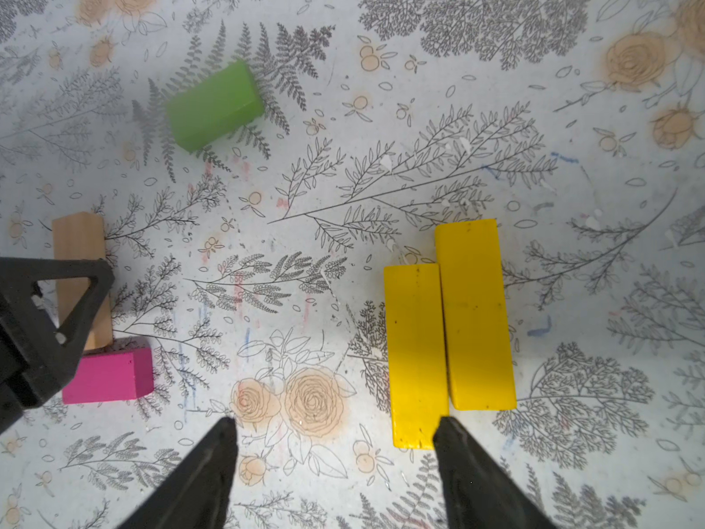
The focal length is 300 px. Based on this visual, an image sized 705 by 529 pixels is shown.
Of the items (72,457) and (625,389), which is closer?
(625,389)

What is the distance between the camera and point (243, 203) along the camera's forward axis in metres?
0.20

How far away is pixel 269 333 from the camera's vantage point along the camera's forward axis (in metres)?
0.19

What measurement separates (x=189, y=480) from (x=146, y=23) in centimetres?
29.1

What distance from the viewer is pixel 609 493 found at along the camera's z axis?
0.515 ft

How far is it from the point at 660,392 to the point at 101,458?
34.2 centimetres

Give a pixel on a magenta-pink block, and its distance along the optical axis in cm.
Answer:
(109, 378), 18.5 cm

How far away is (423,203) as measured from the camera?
0.588 feet

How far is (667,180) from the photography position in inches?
6.36

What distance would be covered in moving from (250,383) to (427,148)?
6.91 inches

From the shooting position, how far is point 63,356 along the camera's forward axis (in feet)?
0.50

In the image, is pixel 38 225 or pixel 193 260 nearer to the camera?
pixel 193 260

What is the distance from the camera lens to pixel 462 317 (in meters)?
0.16

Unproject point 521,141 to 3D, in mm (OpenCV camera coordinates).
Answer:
(95, -65, 173)

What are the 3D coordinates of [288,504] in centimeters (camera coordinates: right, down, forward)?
(-3.9, 13.7, 18.0)

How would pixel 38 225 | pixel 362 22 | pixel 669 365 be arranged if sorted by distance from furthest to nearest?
1. pixel 38 225
2. pixel 362 22
3. pixel 669 365

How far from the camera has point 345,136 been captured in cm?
18.9

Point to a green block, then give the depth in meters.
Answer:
(215, 107), 0.187 meters

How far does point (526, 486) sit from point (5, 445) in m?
0.36
